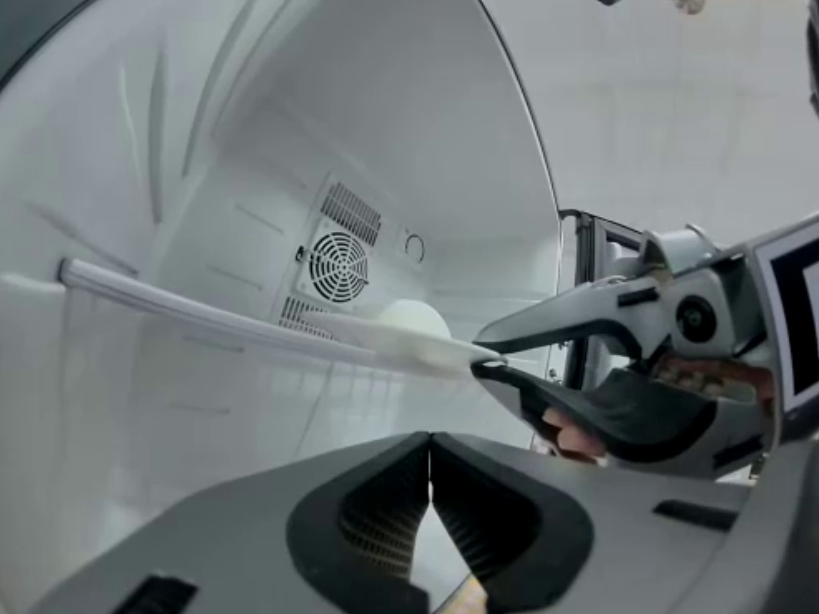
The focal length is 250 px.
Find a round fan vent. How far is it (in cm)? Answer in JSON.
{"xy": [338, 259], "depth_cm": 26.9}
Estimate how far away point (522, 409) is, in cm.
12.4
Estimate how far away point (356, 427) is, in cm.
31.9
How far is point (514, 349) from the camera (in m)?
0.135
